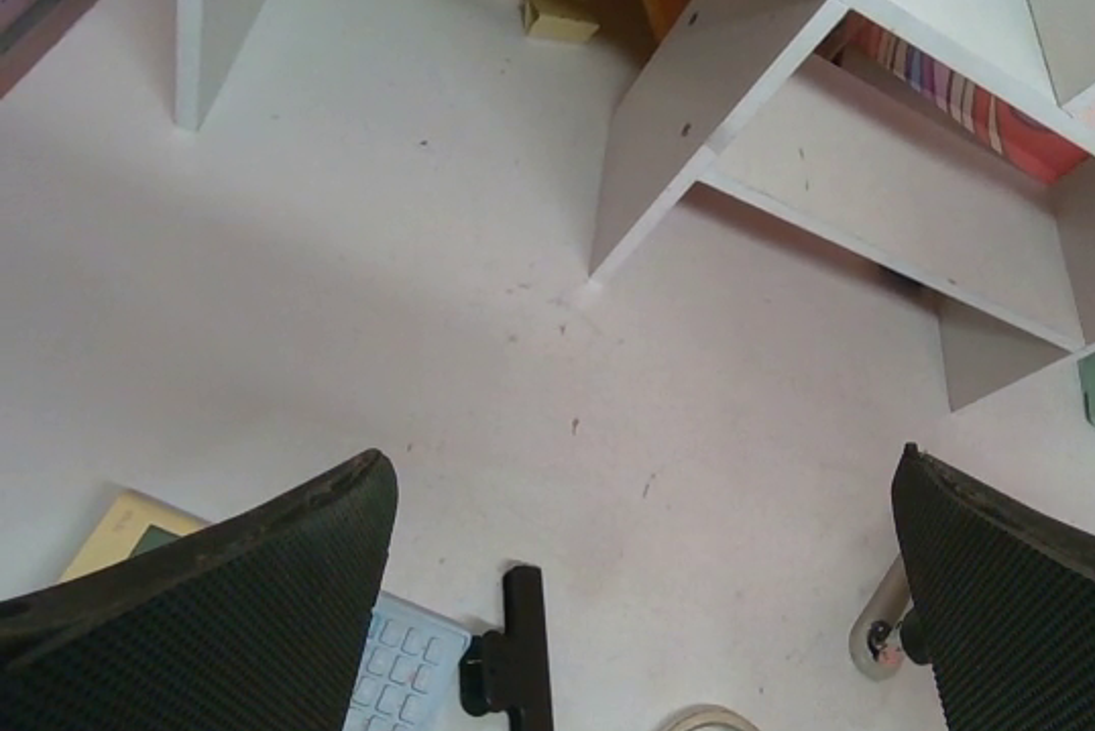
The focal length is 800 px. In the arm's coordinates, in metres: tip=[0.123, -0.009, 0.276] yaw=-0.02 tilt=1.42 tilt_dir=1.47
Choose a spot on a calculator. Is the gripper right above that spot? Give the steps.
Calculator: pixel (414, 654)
Spot straight below the gripper: (357, 672)
Error right in the picture ≈ 0.020 m
Error up in the picture ≈ 0.006 m
Picture right, in the arm's axes = (cos(yaw), sin(yaw)) = (cos(-0.02), sin(-0.02)) = (1.000, -0.020)
Picture up, in the arm's axes = (-sin(yaw), cos(yaw)) = (0.020, 1.000)
Move = error right × picture right + error up × picture up = 0.020 × (1.000, -0.020) + 0.006 × (0.020, 1.000) = (0.020, 0.006) m
New position = tip + move = (0.123, -0.009) + (0.020, 0.006) = (0.143, -0.003) m
Length of the move = √(0.020² + 0.006²) = 0.021 m
Lined up (within 0.02 m)? 0.021 ≥ 0.02, so no
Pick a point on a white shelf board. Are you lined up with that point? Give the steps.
White shelf board: pixel (835, 157)
Spot straight below the gripper: (357, 672)
Error right in the picture ≈ 0.207 m
Error up in the picture ≈ 0.296 m
Picture right, in the arm's axes = (cos(yaw), sin(yaw)) = (cos(-0.02), sin(-0.02)) = (1.000, -0.020)
Picture up, in the arm's axes = (-sin(yaw), cos(yaw)) = (0.020, 1.000)
Move = error right × picture right + error up × picture up = 0.207 × (1.000, -0.020) + 0.296 × (0.020, 1.000) = (0.213, 0.292) m
New position = tip + move = (0.123, -0.009) + (0.213, 0.292) = (0.336, 0.283) m
Length of the move = √(0.213² + 0.292²) = 0.361 m
Lined up (within 0.02 m)? 0.361 ≥ 0.02, so no
